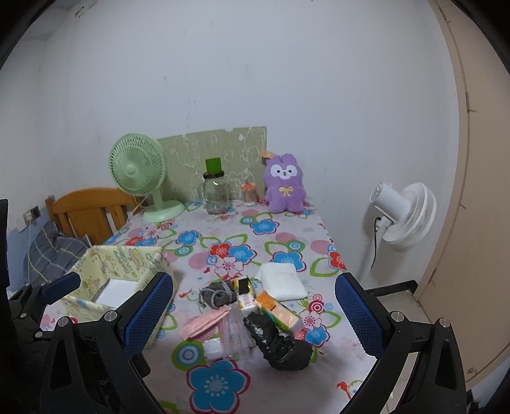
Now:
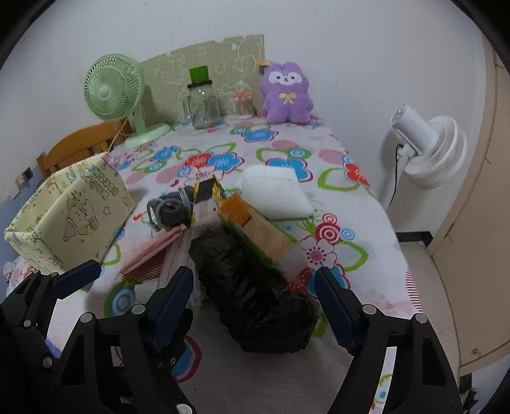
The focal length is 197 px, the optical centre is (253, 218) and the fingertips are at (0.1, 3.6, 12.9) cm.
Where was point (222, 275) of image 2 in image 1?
[265, 335]
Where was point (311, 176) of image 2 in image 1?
[305, 266]
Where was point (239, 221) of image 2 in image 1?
[269, 307]
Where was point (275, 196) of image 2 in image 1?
[283, 286]
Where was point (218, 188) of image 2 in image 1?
[251, 284]
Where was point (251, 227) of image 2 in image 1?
[276, 311]
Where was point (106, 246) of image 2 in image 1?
[162, 316]
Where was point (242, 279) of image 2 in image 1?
[274, 336]
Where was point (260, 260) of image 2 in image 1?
[281, 326]
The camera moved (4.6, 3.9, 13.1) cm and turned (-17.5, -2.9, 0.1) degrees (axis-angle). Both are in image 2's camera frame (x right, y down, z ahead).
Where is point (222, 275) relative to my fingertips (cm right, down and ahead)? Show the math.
Same point in image 1: (265, 335)
Lens distortion: noticeable, but triangulation still works here
Corrected for the turn = (265, 335) rotated by (17.5, 2.9, -0.1) degrees = (273, 264)
Disparity in x = 273 - 222 = 51 px
Pixels from centre = 273 - 253 = 20 px
Depth = (focal length × move right - pixels from centre × move ahead) / disparity = (197 × 4.6 - 20 × 13.1) / 51 = (906.2 - 262) / 51 = 644.2 / 51 = 12.6 cm
Right of the camera ≈ -2.0 cm
Down from the camera ≈ 3.8 cm
Offset = (right, down, depth) - fingertips = (-2.0, 3.8, 12.6) - (0.1, 3.6, 12.9) = (-2.1, 0.2, -0.3) cm
If I closed now, would that point be between the fingertips? maybe
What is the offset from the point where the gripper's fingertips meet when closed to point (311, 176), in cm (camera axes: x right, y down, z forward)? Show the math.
Same point in image 1: (305, 266)
Lens distortion: too large to triangulate
Depth by eye ≈ 27.1 cm
Right of the camera ≈ 8.3 cm
Down from the camera ≈ -6.1 cm
Offset = (right, down, depth) - fingertips = (8.3, -6.1, 27.1) - (0.1, 3.6, 12.9) = (8.2, -9.7, 14.2) cm
If I closed now, would that point be between the fingertips? no
